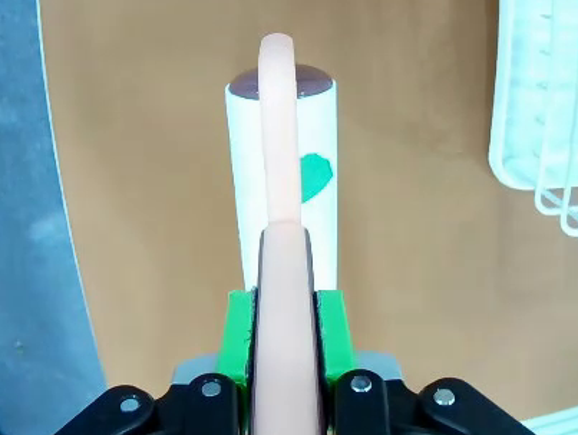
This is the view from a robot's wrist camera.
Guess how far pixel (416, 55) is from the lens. About 366 millimeters
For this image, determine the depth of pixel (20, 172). About 1167 millimeters
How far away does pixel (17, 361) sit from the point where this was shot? About 1341 millimeters
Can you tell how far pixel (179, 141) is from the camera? About 377 millimeters
